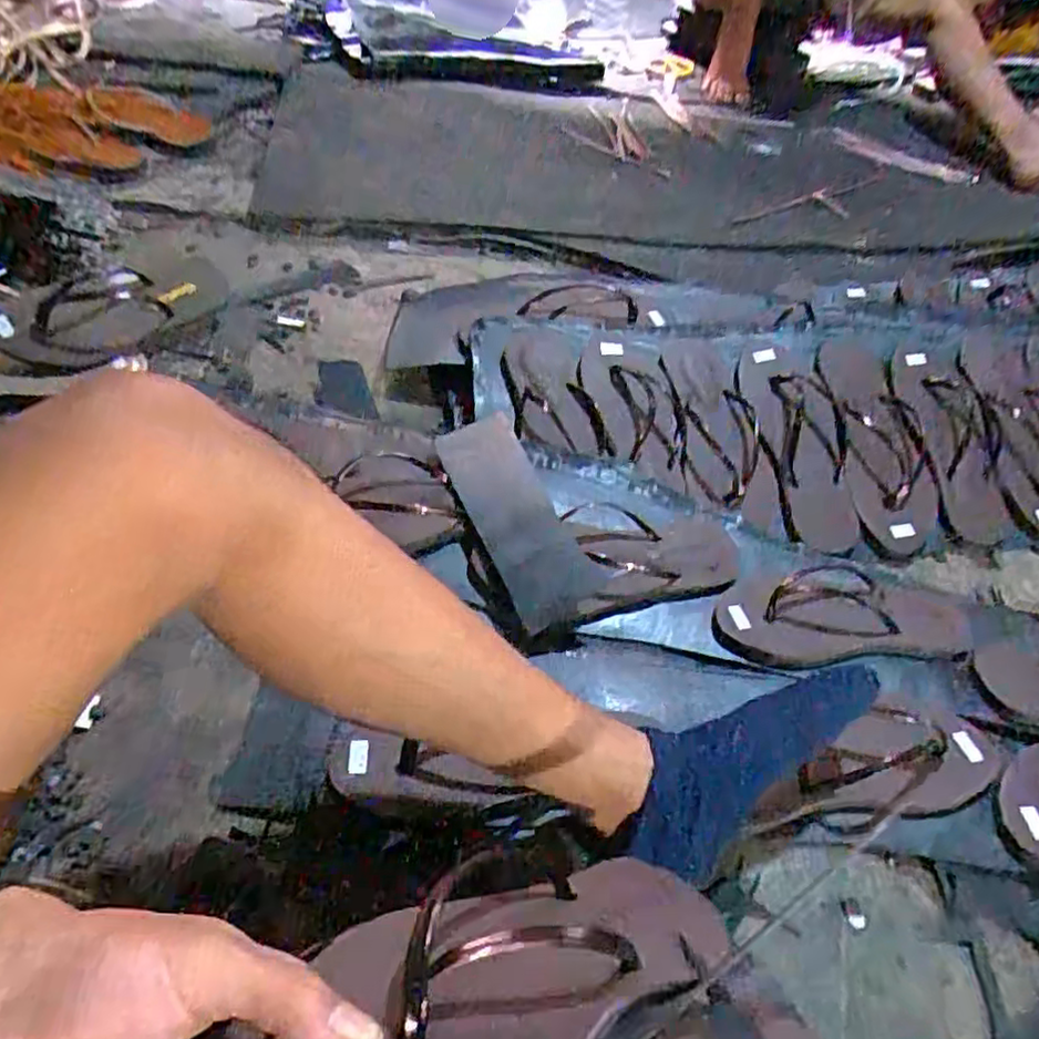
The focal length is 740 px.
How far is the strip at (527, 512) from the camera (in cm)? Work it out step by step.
Opposite edges: (474, 422), (574, 625)
Actual size ≈ 21.1 cm
Size in pixels = √((574 - 474)² + (625 - 422)²) = 226 px
Depth = focal length · actual size / size in pixels = 740 · 21.1 / 226 = 69.1 cm
